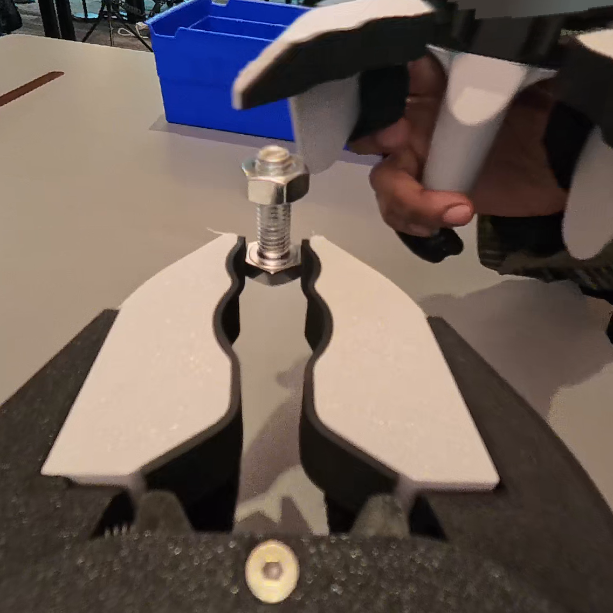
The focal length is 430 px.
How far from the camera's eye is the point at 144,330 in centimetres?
8.7

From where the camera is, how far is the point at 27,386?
0.242 feet

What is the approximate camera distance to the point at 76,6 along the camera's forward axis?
11.989ft

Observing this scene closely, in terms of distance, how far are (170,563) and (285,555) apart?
0.013 metres

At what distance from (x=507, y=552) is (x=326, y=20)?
14.3 cm

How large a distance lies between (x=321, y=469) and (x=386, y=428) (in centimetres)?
1.4

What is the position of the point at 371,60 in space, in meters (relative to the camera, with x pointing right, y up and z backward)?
(0.021, 0.084, -0.142)

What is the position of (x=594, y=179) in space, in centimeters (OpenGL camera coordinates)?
(9.2, 4.2, -14.4)

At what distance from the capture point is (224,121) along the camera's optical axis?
0.464m

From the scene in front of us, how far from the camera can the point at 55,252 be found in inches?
11.55

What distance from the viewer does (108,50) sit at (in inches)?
25.48

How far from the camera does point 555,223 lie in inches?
9.31

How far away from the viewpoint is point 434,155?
0.193 m

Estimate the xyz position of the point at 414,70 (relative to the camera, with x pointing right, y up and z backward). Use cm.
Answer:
(4.5, 10.0, -17.9)

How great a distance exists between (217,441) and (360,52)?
0.129 metres

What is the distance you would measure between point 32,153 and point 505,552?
1.538ft

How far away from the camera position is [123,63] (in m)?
0.609
